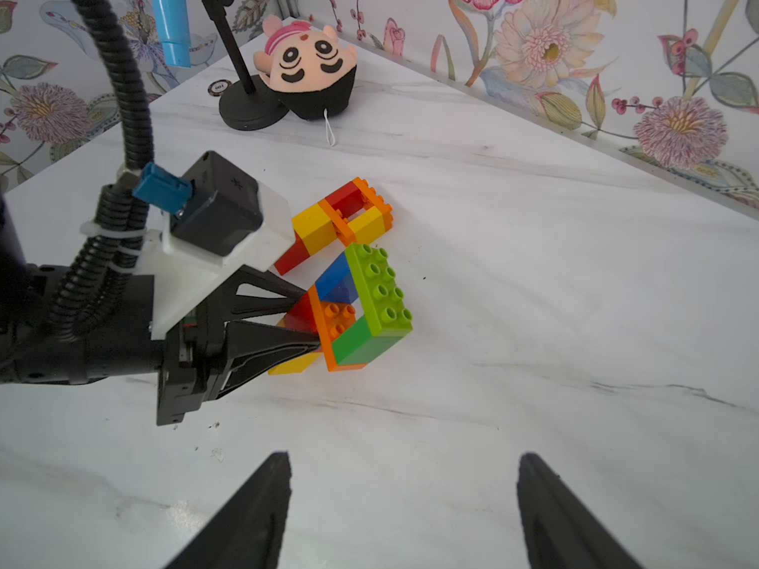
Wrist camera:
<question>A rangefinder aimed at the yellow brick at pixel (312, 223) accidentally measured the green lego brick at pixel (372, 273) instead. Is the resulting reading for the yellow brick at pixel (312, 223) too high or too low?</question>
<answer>Too low.</answer>
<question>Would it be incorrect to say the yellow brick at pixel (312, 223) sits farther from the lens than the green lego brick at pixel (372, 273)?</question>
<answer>No.</answer>
